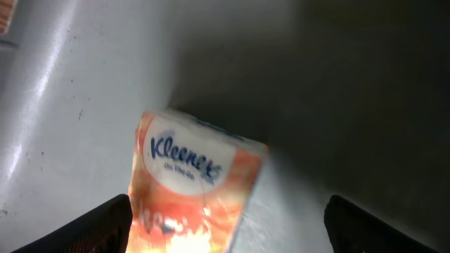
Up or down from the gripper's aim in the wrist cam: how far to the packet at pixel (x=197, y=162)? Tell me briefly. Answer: About 1.0 inches up.
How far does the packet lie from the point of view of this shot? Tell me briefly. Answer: Looks like 3.2 inches.
